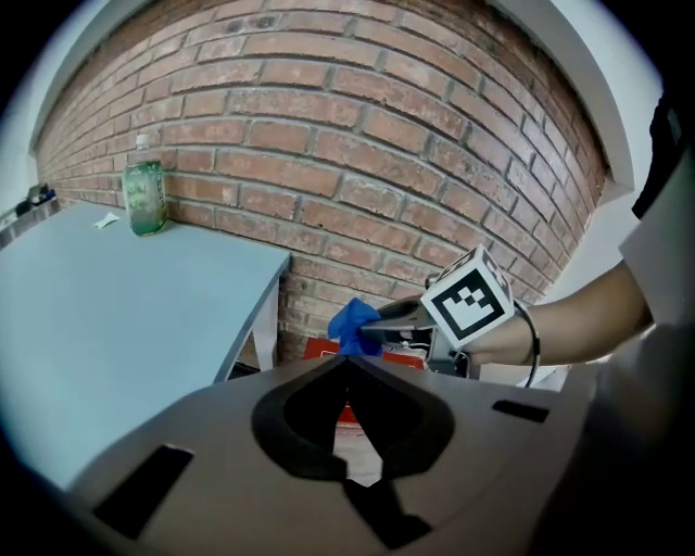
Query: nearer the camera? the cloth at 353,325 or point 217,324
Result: Should be point 217,324.
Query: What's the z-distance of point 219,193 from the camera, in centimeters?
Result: The depth is 26.0 centimeters.
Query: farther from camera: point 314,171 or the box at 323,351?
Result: Farther: the box at 323,351
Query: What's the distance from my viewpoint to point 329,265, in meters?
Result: Approximately 0.352 meters.
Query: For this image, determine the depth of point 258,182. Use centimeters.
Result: About 25.6 centimeters from the camera.
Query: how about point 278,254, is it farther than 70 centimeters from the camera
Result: nope
